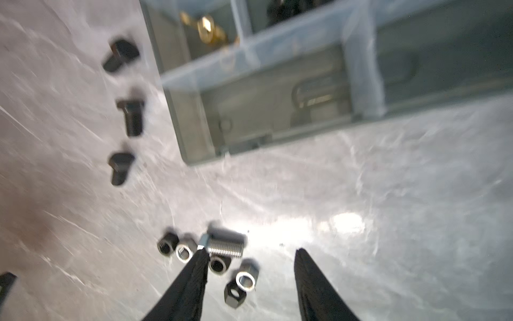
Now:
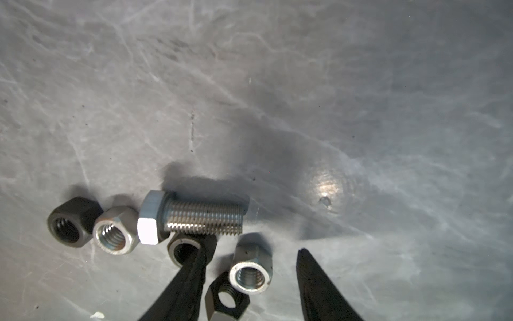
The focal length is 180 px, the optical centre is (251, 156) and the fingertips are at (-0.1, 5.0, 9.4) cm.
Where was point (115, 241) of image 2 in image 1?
[184, 255]
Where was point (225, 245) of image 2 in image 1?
[234, 263]
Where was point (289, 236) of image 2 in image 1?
[266, 261]
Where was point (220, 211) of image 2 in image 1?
[232, 245]
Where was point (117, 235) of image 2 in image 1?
[185, 252]
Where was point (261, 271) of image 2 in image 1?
[251, 278]
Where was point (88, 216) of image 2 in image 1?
[174, 242]
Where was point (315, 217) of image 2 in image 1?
[278, 253]
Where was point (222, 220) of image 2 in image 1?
[233, 249]
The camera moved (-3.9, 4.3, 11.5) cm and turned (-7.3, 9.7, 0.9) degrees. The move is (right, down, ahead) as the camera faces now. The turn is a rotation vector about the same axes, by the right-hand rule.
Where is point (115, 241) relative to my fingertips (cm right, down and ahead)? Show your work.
In image 1: (184, 255)
Lens distortion: small
With the camera's turn undone = (184, 255) rotated by (7.3, -9.7, -0.9) degrees = (154, 235)
Parallax in x = 154 - 115 = 39 px
Pixels from centre = 154 - 251 = -97 px
Depth = (focal length * move right - pixels from centre * move ahead) / parallax = (180 * (-3.9) - (-97) * 11.5) / 39 = (-702 - (-1115.5)) / 39 = 413.5 / 39 = 10.6 cm
Right of the camera: about -8.0 cm
Down from the camera: about 4.8 cm
From the fingertips = (right, down, depth) - fingertips = (-8.0, 4.8, 10.6) - (-0.1, 5.0, 9.4) = (-7.9, -0.2, 1.2) cm
Between the fingers? no
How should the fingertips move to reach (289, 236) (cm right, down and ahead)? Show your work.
In image 1: (266, 261)
Lens distortion: small
With the camera's turn undone = (266, 261) rotated by (7.3, -9.7, -0.9) degrees = (237, 232)
Parallax in x = 237 - 289 = -52 px
Pixels from centre = 237 - 251 = -14 px
Depth = (focal length * move right - pixels from centre * move ahead) / parallax = (180 * (-3.9) - (-14) * 11.5) / (-52) = (-702 - (-161)) / (-52) = -541 / (-52) = 10.4 cm
Right of the camera: about 2.2 cm
Down from the camera: about 4.4 cm
From the fingertips = (right, down, depth) - fingertips = (2.2, 4.4, 10.4) - (-0.1, 5.0, 9.4) = (2.3, -0.6, 1.0) cm
Between the fingers? maybe
